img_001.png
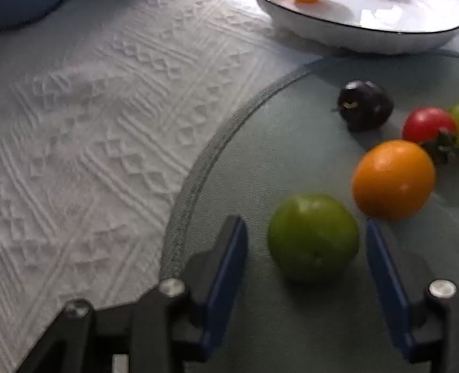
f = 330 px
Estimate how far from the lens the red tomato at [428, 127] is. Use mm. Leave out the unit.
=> 126
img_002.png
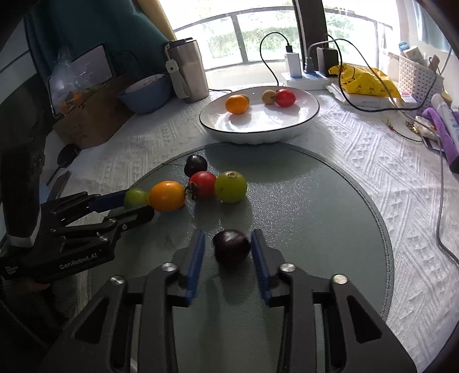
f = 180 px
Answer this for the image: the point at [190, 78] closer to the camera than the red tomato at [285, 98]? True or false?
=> False.
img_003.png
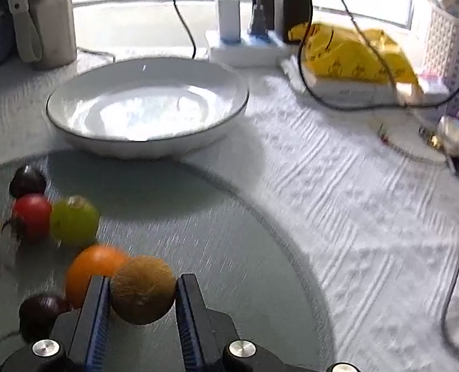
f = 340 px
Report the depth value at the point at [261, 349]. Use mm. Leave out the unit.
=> 79
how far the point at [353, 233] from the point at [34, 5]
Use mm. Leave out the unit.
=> 418
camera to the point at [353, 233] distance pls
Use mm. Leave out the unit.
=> 211
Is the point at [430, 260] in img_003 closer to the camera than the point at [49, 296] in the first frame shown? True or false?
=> False.
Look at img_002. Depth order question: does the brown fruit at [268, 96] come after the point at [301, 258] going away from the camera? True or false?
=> True.
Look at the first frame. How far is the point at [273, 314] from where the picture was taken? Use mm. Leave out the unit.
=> 116
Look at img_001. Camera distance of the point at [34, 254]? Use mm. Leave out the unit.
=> 139
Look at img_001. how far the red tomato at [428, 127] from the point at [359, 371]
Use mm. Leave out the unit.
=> 107
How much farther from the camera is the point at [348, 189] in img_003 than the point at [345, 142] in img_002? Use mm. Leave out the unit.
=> 60
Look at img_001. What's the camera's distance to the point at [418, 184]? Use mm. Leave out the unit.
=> 107
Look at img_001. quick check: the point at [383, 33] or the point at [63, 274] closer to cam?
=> point at [63, 274]
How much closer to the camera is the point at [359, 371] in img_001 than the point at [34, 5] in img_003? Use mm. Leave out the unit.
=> 225
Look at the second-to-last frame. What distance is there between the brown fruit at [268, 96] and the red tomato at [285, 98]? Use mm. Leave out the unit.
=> 32
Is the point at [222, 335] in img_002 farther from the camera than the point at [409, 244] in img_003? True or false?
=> False.
